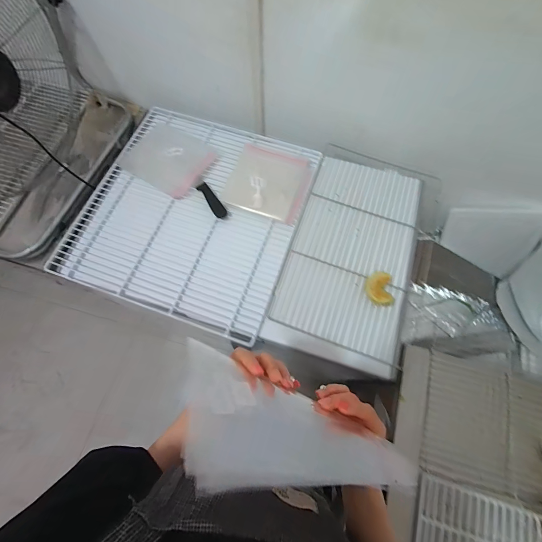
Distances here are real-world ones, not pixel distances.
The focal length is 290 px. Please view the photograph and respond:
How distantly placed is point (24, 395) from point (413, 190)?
1.721 metres

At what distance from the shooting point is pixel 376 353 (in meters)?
0.622

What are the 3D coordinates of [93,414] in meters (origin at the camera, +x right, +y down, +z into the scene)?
(-0.789, 0.636, 1.288)

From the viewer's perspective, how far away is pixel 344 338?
63.1 centimetres

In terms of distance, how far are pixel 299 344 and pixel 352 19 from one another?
2.122 ft

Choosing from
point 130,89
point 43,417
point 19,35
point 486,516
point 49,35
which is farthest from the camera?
point 43,417

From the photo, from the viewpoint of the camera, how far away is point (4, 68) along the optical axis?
1.823 ft

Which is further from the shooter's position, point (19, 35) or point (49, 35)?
point (49, 35)

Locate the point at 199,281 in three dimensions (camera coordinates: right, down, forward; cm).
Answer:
(-16.6, 2.5, 67.0)

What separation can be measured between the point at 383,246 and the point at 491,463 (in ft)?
1.627

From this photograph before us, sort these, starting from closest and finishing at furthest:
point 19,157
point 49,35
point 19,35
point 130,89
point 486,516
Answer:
point 486,516 < point 19,35 < point 49,35 < point 19,157 < point 130,89

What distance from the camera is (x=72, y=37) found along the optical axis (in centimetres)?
76.1

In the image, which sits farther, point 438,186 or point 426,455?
point 438,186

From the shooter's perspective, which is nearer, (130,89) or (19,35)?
(19,35)

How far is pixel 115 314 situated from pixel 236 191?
1034 millimetres

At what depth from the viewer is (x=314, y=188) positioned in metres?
0.749

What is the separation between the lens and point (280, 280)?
66.7 centimetres

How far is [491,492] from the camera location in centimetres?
56.5

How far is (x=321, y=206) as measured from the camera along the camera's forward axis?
2.411ft

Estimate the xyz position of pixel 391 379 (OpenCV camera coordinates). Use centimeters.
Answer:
(25.1, 22.6, 60.5)

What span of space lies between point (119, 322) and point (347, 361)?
1.191m

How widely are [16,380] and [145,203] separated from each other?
119.0 centimetres

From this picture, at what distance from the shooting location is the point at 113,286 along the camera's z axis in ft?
2.129
